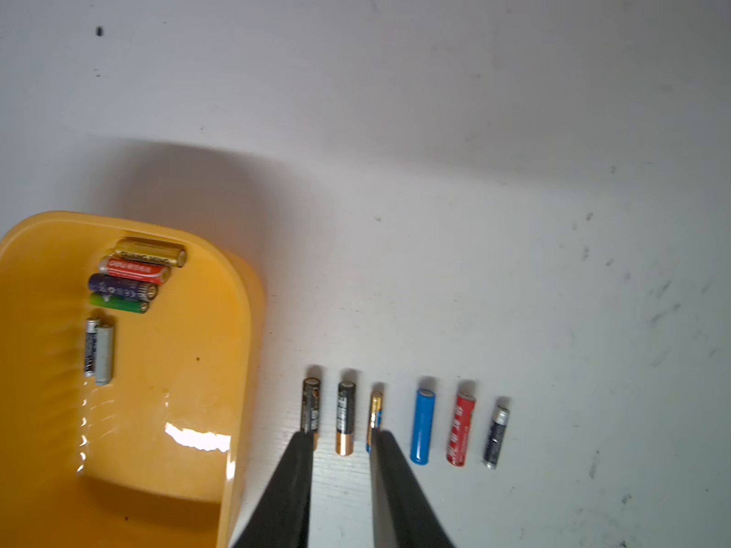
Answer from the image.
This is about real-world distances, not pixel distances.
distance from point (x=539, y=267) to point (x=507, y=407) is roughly 0.099 m
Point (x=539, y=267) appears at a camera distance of 0.236 m.
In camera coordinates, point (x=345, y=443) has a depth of 0.226 m.
